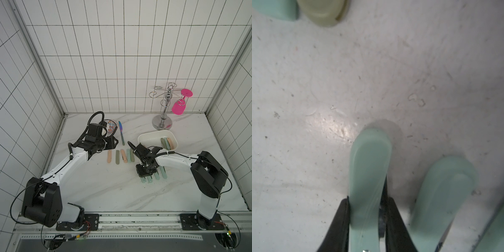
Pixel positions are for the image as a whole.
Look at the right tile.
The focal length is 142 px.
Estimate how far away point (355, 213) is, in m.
0.083
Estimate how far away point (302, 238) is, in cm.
13.2
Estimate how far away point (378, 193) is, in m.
0.080
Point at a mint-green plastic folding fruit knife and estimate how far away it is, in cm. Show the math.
Location: (369, 170)
Opposite edges: (348, 188), (382, 192)
Size in the image = √((382 - 348)² + (192 - 188)²) = 34 px
Physical size ≈ 1.9 cm
Distance from the camera = focal length × physical size / size in the image = 142 × 1.9 / 34 = 7.9 cm
